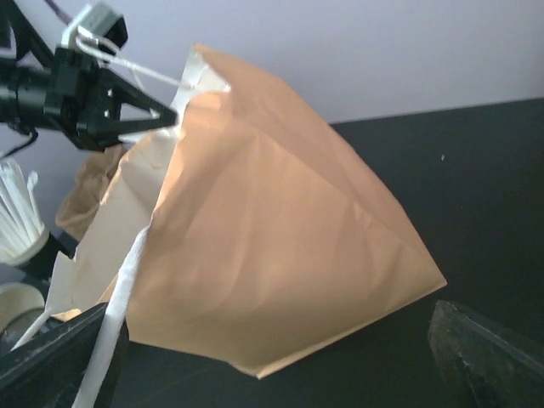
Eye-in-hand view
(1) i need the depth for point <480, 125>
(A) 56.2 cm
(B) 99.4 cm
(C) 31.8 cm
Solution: (A)
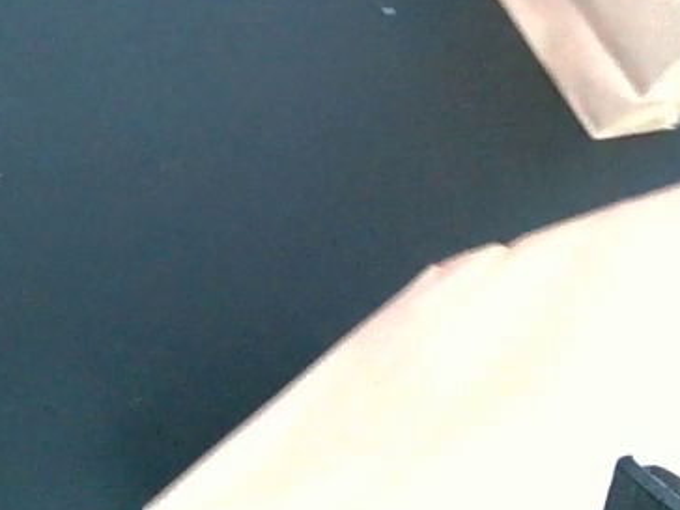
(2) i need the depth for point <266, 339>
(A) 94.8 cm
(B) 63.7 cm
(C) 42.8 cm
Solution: (C)
